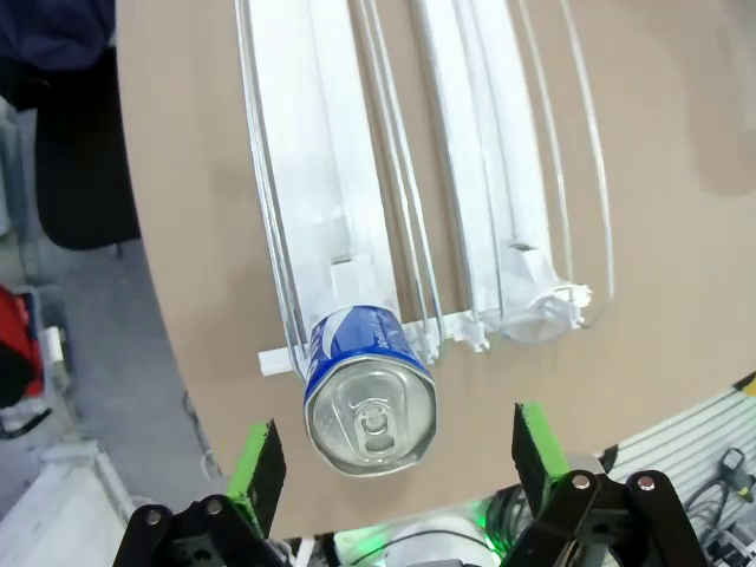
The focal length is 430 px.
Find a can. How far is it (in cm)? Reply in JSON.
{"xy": [367, 397], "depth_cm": 15.2}
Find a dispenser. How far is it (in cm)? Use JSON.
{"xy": [344, 177], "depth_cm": 26.4}
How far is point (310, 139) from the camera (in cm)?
25.5
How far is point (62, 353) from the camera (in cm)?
105.1
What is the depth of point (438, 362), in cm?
30.9
